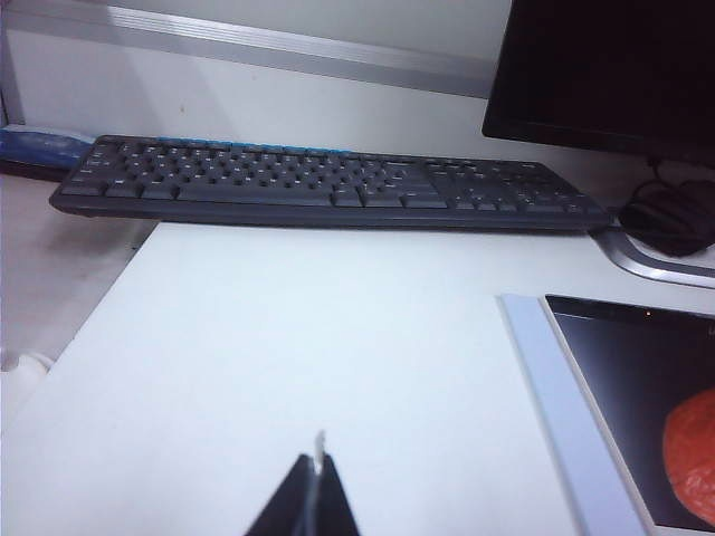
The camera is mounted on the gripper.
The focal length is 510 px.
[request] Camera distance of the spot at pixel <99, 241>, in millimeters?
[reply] About 424 mm from the camera.
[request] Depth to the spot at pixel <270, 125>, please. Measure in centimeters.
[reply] The depth is 57.2 cm.
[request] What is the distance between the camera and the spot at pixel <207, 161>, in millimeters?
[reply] Approximately 423 mm.
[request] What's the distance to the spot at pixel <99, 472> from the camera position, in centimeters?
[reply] It's roughly 19.4 cm from the lens.
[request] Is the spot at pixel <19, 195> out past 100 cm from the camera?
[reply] No.
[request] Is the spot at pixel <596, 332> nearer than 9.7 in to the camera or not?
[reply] No.
